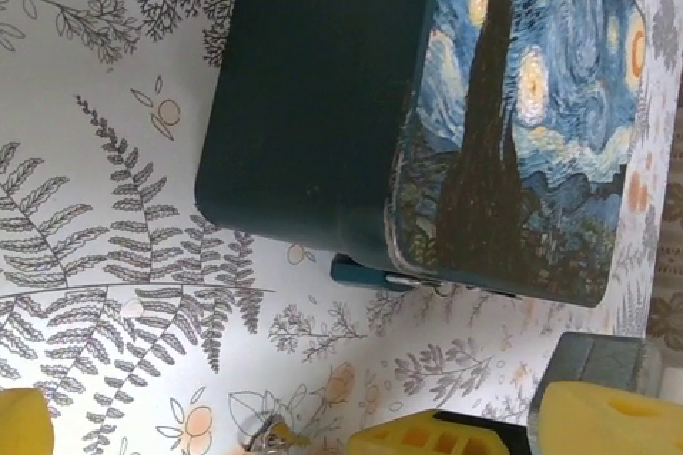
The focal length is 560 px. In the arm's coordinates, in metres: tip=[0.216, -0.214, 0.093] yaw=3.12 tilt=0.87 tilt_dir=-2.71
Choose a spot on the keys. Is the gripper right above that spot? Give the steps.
Keys: pixel (264, 448)
Where the gripper would land: (77, 315)
Error right in the image ≈ 0.067 m
Error up in the image ≈ -0.067 m
Image right, in the arm's axes = (cos(yaw), sin(yaw)) = (cos(3.12), sin(3.12)) = (-1.000, 0.022)
Image up, in the arm's axes = (-sin(yaw), cos(yaw)) = (-0.022, -1.000)
Move = error right * image right + error up * image up = 0.067 * (-1.000, 0.022) + (-0.067) * (-0.022, -1.000) = (-0.066, 0.068) m
Target = tip + move = (0.216, -0.214) + (-0.066, 0.068) = (0.150, -0.146) m
Distance to move = sqrt((-0.066)^2 + 0.068^2) = 0.095 m
Lined up (within 0.02 m)? 0.095 >= 0.02, so no
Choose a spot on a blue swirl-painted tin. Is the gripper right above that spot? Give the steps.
Blue swirl-painted tin: pixel (509, 77)
Where the gripper would land: (77, 315)
Error right in the image ≈ 0.091 m
Error up in the image ≈ 0.062 m
Image right, in the arm's axes = (cos(yaw), sin(yaw)) = (cos(3.12), sin(3.12)) = (-1.000, 0.022)
Image up, in the arm's axes = (-sin(yaw), cos(yaw)) = (-0.022, -1.000)
Move = error right * image right + error up * image up = 0.091 * (-1.000, 0.022) + 0.062 * (-0.022, -1.000) = (-0.092, -0.060) m
Target = tip + move = (0.216, -0.214) + (-0.092, -0.060) = (0.124, -0.274) m
Distance to move = sqrt((-0.092)^2 + (-0.060)^2) = 0.110 m
Lined up (within 0.02 m)? 0.110 >= 0.02, so no
